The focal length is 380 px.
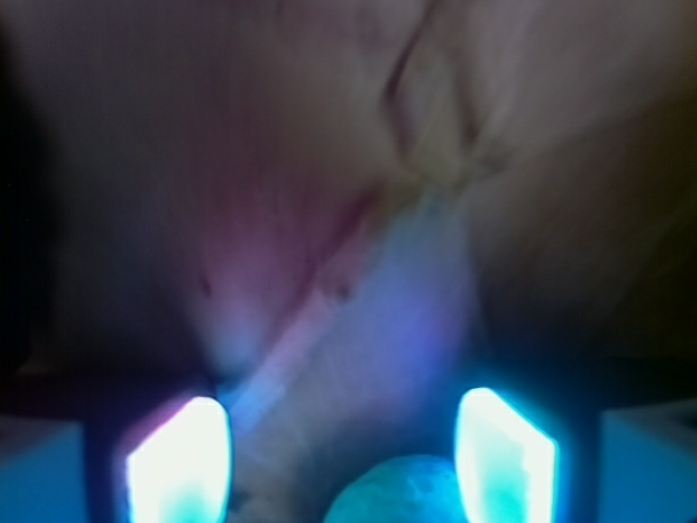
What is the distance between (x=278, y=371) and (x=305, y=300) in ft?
0.060

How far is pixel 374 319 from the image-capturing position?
0.249 ft

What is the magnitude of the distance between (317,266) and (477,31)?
4.9 centimetres

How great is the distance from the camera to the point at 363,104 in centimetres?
6.3

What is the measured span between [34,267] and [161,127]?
3.5 cm

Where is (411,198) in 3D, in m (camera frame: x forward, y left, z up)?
(0.070, -0.012, 0.012)

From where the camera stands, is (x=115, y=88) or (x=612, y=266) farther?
(x=612, y=266)

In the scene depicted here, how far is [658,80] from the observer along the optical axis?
6.6 centimetres

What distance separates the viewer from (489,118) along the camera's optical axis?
6.6 cm

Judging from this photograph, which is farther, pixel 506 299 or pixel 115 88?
pixel 506 299

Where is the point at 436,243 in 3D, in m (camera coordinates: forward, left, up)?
(0.073, -0.017, 0.004)

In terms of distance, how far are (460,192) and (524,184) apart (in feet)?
0.042

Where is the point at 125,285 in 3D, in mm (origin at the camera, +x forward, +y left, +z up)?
(68, 42, -5)

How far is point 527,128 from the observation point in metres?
0.068

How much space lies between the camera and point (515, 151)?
2.73 inches

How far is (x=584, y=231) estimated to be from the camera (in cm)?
7.6

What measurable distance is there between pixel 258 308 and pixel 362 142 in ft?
0.123

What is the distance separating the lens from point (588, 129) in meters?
0.070

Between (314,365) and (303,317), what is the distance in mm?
12

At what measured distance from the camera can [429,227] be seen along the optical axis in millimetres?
72
